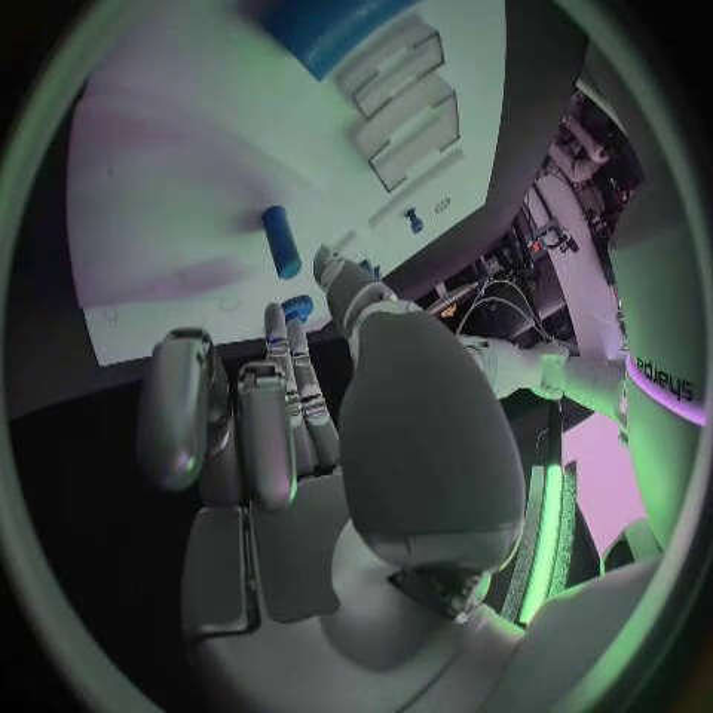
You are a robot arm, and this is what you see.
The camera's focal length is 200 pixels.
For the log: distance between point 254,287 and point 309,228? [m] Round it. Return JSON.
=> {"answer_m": 0.08}
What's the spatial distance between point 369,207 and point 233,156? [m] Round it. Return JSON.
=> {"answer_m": 0.13}
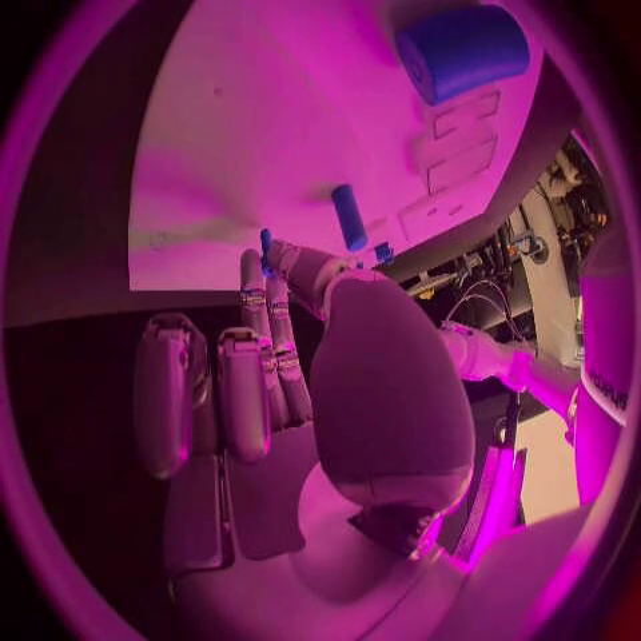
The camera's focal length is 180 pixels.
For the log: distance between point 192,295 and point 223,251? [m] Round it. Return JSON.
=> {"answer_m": 0.12}
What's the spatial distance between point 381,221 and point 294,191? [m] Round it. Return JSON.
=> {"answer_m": 0.12}
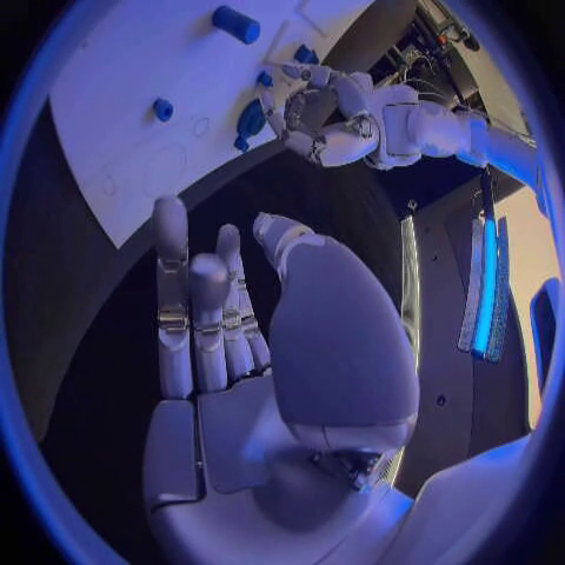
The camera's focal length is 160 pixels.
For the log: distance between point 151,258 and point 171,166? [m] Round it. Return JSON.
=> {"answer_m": 0.15}
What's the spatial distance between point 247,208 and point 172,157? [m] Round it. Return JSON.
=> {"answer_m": 0.26}
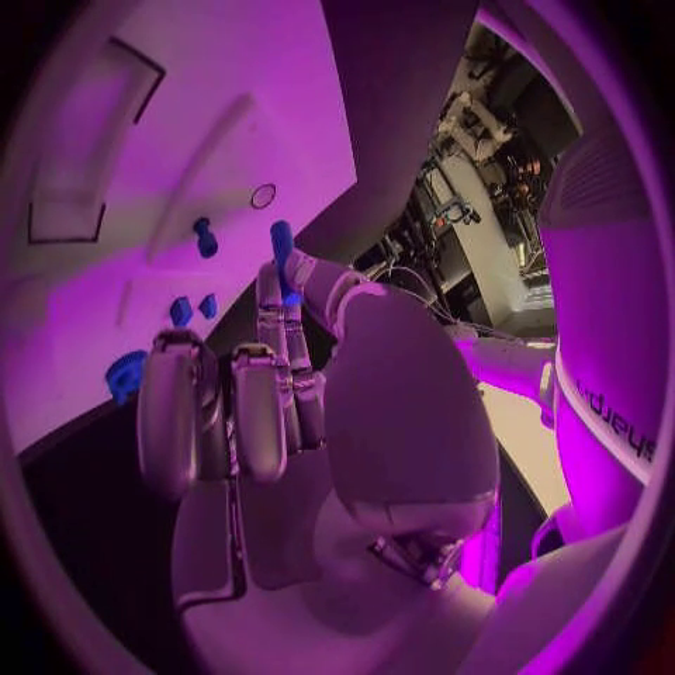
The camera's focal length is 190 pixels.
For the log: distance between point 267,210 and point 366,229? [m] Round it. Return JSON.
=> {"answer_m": 0.31}
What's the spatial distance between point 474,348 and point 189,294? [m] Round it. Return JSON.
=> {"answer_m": 0.51}
